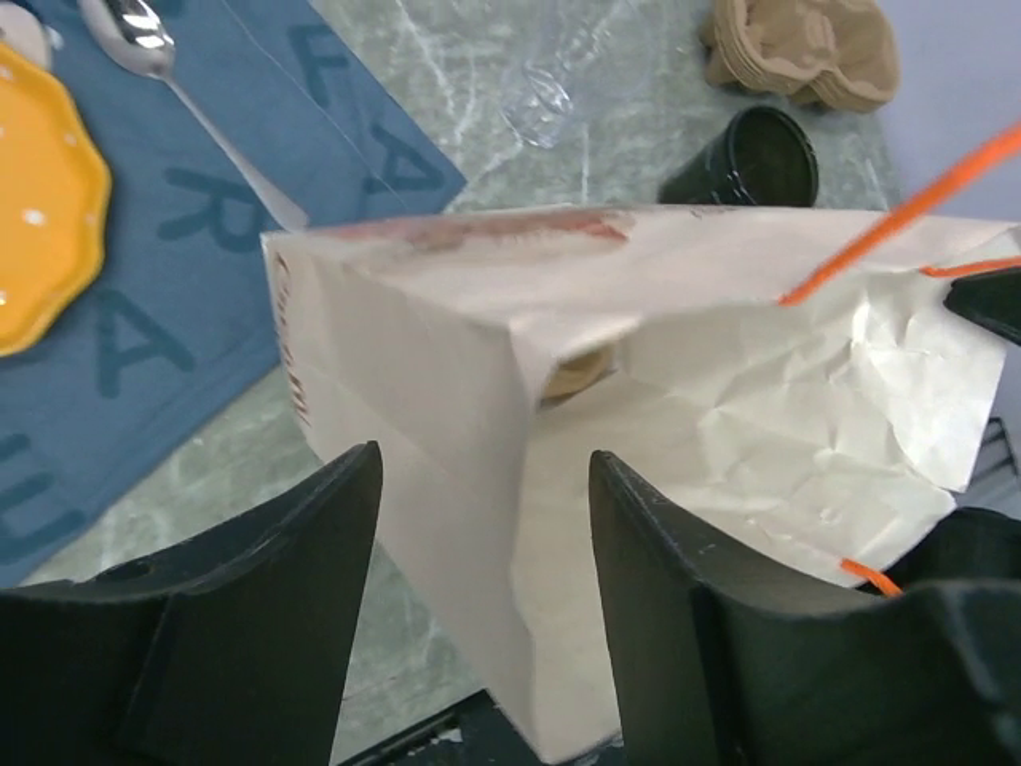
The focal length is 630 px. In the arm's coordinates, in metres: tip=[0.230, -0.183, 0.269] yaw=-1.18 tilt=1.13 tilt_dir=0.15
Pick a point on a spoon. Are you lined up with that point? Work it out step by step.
Spoon: pixel (125, 27)
Going straight down, the gripper lands at: (311, 486)
Error right in the picture ≈ -0.123 m
Error up in the picture ≈ 0.250 m
Picture right, in the arm's axes = (cos(yaw), sin(yaw)) = (cos(-1.18), sin(-1.18)) = (0.381, -0.925)
Picture up, in the arm's axes = (-sin(yaw), cos(yaw)) = (0.925, 0.381)
Move = error right × picture right + error up × picture up = -0.123 × (0.381, -0.925) + 0.250 × (0.925, 0.381) = (0.184, 0.209) m
Target = tip + move = (0.230, -0.183) + (0.184, 0.209) = (0.414, 0.026) m
Length of the move = √(0.184² + 0.209²) = 0.278 m
Lined up (within 0.02 m)? 0.278 ≥ 0.02, so no
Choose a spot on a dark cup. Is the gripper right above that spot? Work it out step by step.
Dark cup: pixel (760, 163)
Going straight down, the gripper lands at: (311, 486)
Error right in the picture ≈ 0.308 m
Error up in the picture ≈ 0.254 m
Picture right, in the arm's axes = (cos(yaw), sin(yaw)) = (cos(-1.18), sin(-1.18)) = (0.381, -0.925)
Picture up, in the arm's axes = (-sin(yaw), cos(yaw)) = (0.925, 0.381)
Move = error right × picture right + error up × picture up = 0.308 × (0.381, -0.925) + 0.254 × (0.925, 0.381) = (0.352, -0.188) m
Target = tip + move = (0.230, -0.183) + (0.352, -0.188) = (0.582, -0.371) m
Length of the move = √(0.352² + (-0.188)²) = 0.399 m
Lined up (within 0.02 m)? 0.399 ≥ 0.02, so no
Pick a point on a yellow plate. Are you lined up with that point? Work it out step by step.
Yellow plate: pixel (55, 176)
Going straight down, the gripper lands at: (311, 486)
Error right in the picture ≈ -0.146 m
Error up in the picture ≈ 0.158 m
Picture right, in the arm's axes = (cos(yaw), sin(yaw)) = (cos(-1.18), sin(-1.18)) = (0.381, -0.925)
Picture up, in the arm's axes = (-sin(yaw), cos(yaw)) = (0.925, 0.381)
Move = error right × picture right + error up × picture up = -0.146 × (0.381, -0.925) + 0.158 × (0.925, 0.381) = (0.091, 0.195) m
Target = tip + move = (0.230, -0.183) + (0.091, 0.195) = (0.321, 0.012) m
Length of the move = √(0.091² + 0.195²) = 0.215 m
Lined up (within 0.02 m)? 0.215 ≥ 0.02, so no
